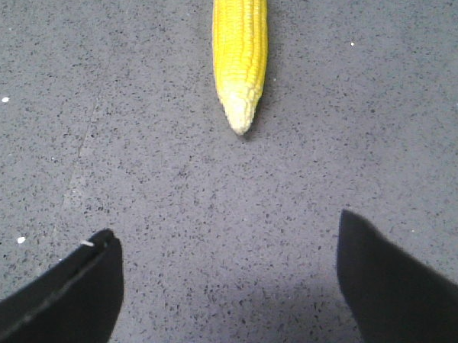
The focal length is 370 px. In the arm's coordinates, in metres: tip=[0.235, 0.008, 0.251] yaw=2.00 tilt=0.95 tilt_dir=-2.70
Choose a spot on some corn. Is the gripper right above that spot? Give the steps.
Corn: at (240, 32)
Where the gripper would land: (239, 330)
Error right in the picture ~ 0.007 m
Error up in the picture ~ 0.215 m
Picture right, in the arm's axes = (cos(yaw), sin(yaw)) = (cos(2.00), sin(2.00)) = (-0.416, 0.909)
Picture up, in the arm's axes = (-sin(yaw), cos(yaw)) = (-0.909, -0.416)
Move = error right * picture right + error up * picture up = 0.007 * (-0.416, 0.909) + 0.215 * (-0.909, -0.416) = (-0.198, -0.083) m
Target = tip + move = (0.235, 0.008) + (-0.198, -0.083) = (0.037, -0.075) m
Distance to move = sqrt((-0.198)**2 + (-0.083)**2) = 0.215 m
Lined up (within 0.02 m)? 0.215 >= 0.02, so no
